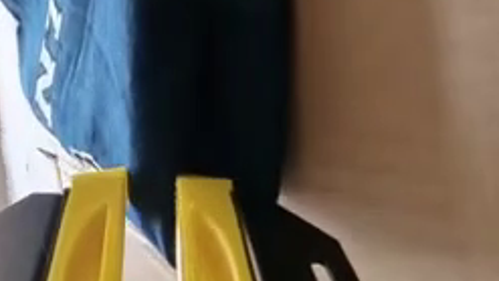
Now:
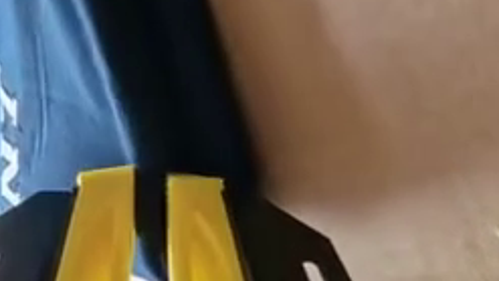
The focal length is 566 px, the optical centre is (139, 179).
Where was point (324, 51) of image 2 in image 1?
[397, 92]
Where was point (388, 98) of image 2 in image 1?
[443, 165]
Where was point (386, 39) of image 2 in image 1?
[462, 112]
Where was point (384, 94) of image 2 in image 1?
[441, 159]
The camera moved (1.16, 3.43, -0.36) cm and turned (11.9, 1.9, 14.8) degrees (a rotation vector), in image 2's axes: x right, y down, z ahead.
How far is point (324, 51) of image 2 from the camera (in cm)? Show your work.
Match in image 1: (397, 92)
Lens distortion: too large to triangulate
Estimated depth: about 20.1 cm
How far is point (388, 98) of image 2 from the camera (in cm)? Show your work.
Match in image 1: (443, 165)
Lens distortion: too large to triangulate
Estimated depth: about 18.3 cm
